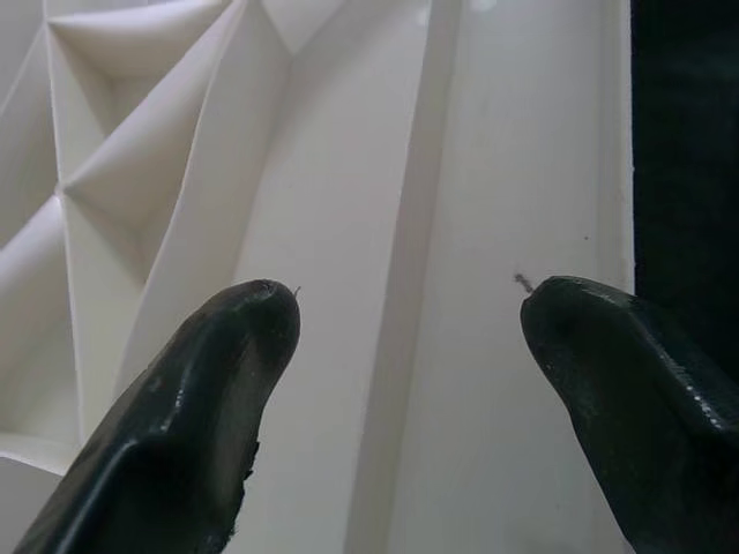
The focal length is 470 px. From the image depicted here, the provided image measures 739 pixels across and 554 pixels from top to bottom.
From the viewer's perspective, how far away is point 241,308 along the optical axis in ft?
0.252

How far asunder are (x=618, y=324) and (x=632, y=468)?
2.1 cm

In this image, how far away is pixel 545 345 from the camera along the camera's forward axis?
0.092 m

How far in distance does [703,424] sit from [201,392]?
62 mm

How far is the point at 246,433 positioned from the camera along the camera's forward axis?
2.89 inches

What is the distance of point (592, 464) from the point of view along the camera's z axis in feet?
0.252

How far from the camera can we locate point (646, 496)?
0.065m

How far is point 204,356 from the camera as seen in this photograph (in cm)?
6.5

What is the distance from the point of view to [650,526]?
64 millimetres

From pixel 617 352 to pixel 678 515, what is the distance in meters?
0.022

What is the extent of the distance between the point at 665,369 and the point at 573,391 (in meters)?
0.024

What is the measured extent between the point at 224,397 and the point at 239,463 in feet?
0.044

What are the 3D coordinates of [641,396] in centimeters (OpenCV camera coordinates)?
(3.7, 1.7, 6.5)

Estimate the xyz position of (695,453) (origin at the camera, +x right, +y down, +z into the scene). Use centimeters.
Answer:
(3.8, 2.1, 5.6)

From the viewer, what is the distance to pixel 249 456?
0.078 meters

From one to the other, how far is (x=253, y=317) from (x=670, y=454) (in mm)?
63

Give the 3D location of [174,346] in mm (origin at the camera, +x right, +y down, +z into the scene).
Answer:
(-28, 10, 67)

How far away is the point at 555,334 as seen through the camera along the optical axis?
8.9cm
